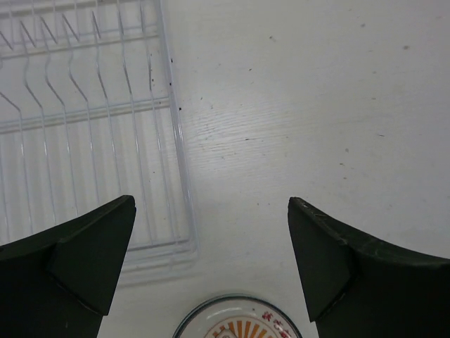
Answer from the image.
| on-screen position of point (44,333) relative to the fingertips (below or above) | below |
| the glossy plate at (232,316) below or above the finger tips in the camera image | below |
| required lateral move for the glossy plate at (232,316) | right |
